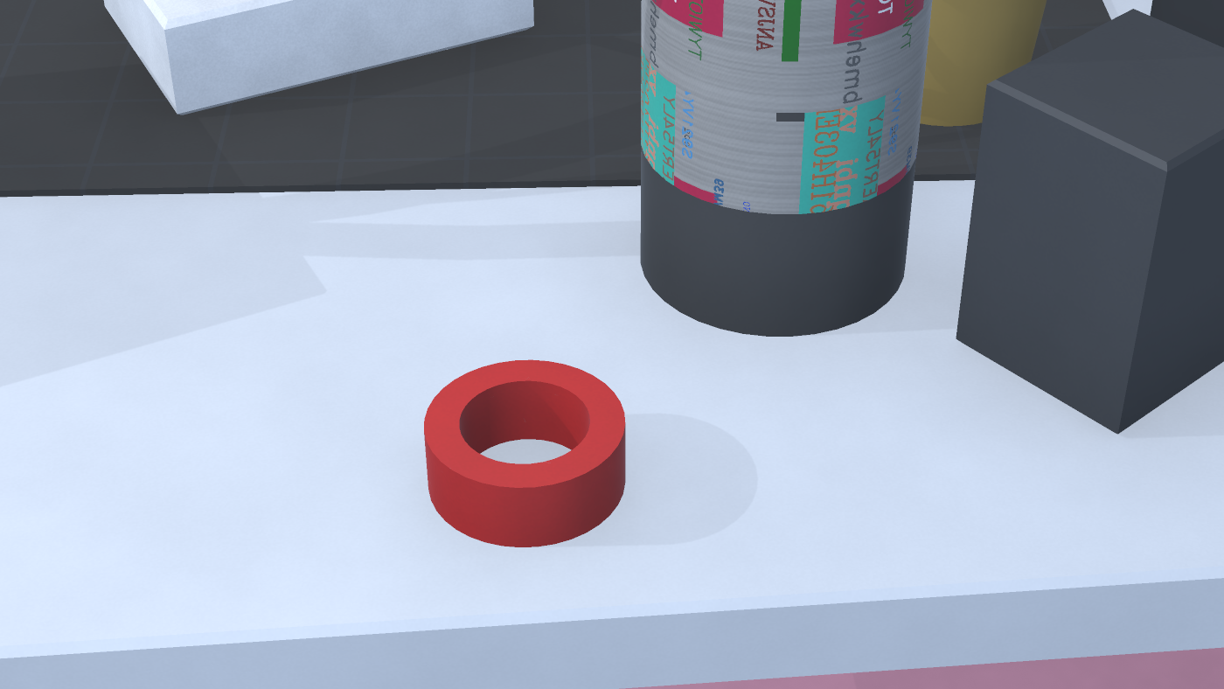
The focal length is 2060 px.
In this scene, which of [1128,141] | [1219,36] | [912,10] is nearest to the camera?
[1128,141]

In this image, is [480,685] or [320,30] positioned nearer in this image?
[480,685]

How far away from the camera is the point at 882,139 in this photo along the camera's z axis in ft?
1.75

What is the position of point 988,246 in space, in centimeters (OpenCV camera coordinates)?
(9.7, -2.5, 53.3)

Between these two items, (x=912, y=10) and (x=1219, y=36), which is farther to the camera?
(x=1219, y=36)

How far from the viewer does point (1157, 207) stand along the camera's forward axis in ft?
1.59

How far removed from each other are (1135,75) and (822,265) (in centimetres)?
9.5

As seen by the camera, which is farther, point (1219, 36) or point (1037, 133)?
point (1219, 36)

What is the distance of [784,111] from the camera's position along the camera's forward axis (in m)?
0.52

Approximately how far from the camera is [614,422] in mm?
502

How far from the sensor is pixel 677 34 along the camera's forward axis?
52.0cm

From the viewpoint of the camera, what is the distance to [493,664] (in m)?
0.48

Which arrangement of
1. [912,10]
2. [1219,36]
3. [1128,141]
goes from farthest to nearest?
[1219,36] > [912,10] > [1128,141]

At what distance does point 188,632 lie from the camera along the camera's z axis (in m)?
0.47

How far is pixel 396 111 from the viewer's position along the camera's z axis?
652 mm

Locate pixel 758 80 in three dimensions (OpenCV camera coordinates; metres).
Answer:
(0.037, -0.066, 0.514)

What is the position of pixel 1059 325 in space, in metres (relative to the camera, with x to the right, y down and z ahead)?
(0.114, -0.005, 0.525)

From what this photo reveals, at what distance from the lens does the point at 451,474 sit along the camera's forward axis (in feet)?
1.60

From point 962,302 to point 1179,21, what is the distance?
151 mm

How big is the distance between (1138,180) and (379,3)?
0.27 metres

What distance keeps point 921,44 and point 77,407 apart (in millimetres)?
239

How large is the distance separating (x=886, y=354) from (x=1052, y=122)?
0.09m

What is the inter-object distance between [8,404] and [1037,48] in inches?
13.83
